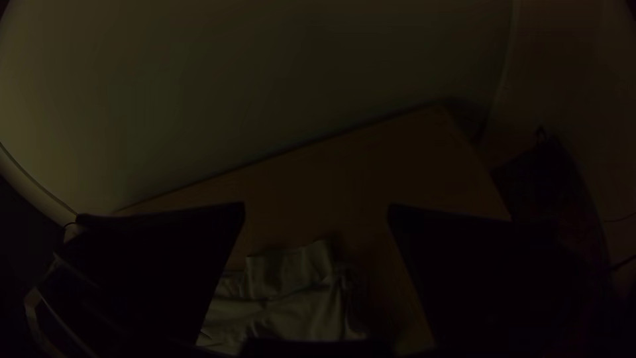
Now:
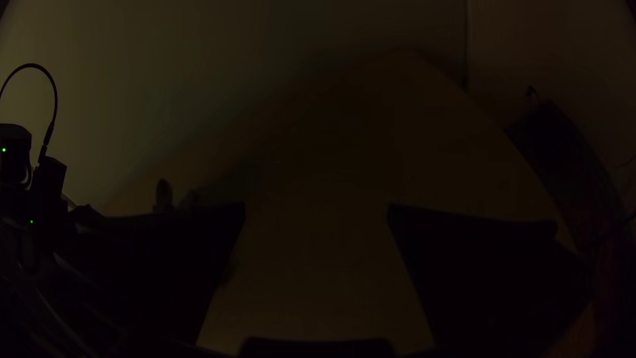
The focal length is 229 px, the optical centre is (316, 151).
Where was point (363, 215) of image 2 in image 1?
[388, 303]
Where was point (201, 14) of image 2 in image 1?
[218, 53]
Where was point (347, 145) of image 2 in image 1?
[378, 232]
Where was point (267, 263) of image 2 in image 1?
[301, 333]
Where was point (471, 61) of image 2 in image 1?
[493, 111]
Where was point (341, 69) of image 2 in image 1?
[373, 127]
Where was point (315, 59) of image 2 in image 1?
[346, 111]
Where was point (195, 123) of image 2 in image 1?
[207, 161]
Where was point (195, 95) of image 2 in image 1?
[208, 136]
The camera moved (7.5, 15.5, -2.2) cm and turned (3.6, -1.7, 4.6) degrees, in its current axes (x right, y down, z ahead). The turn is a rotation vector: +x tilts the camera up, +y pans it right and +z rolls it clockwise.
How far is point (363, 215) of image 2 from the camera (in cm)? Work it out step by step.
In image 1: (388, 303)
Lens distortion: too large to triangulate
Estimated depth ≈ 28.2 cm
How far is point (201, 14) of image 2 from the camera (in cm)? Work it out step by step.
In image 1: (218, 53)
Lens distortion: too large to triangulate
Estimated depth ≈ 36.8 cm
